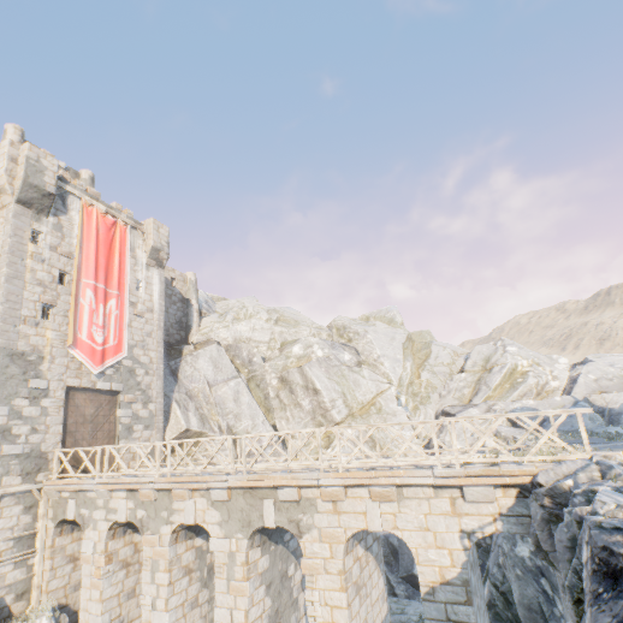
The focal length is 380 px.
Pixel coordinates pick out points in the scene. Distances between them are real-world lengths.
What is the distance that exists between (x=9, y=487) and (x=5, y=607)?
4.10 metres

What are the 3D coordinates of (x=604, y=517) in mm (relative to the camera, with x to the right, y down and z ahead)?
(2970, 2124, 4041)

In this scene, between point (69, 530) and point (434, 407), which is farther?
point (434, 407)

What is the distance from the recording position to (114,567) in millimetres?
13090

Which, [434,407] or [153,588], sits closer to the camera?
[153,588]

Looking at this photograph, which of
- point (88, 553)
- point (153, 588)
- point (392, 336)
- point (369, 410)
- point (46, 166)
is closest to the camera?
point (153, 588)

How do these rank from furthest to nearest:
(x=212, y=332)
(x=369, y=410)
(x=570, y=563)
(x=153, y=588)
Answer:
(x=212, y=332), (x=369, y=410), (x=153, y=588), (x=570, y=563)

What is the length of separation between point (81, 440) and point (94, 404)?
1764mm

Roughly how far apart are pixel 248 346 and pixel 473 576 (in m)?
23.9

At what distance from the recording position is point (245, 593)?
1053 cm

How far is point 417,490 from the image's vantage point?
9601 mm

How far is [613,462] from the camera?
666 centimetres

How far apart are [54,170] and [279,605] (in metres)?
20.6

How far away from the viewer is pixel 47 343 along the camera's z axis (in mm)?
16132

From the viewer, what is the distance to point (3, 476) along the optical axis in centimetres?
1340

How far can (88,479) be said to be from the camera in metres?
13.7

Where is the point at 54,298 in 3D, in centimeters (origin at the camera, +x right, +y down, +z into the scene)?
(-1177, -52, 1684)

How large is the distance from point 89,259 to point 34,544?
12.8 meters

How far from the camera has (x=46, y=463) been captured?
588 inches

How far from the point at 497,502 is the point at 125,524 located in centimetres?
1284

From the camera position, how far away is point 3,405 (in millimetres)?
13954

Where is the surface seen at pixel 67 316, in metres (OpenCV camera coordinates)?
(-11.48, 0.31, 17.32)

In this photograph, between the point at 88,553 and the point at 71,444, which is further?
the point at 71,444
